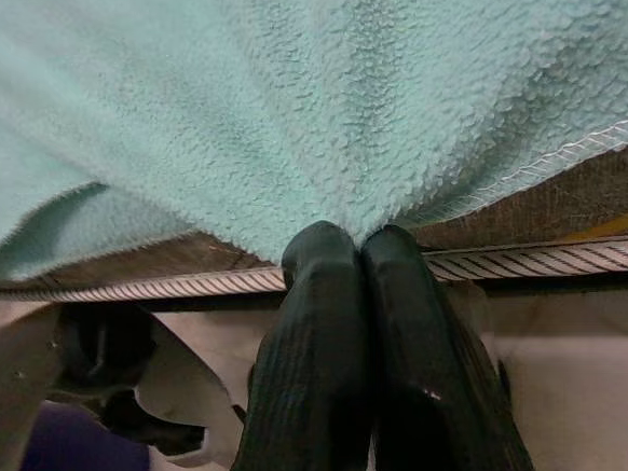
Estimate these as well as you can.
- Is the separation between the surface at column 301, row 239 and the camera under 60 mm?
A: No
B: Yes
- A
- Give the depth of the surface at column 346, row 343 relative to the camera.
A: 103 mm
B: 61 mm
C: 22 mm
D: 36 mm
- B
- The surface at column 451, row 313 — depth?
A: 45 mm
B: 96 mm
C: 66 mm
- C
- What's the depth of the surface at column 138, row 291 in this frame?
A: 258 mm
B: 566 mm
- A
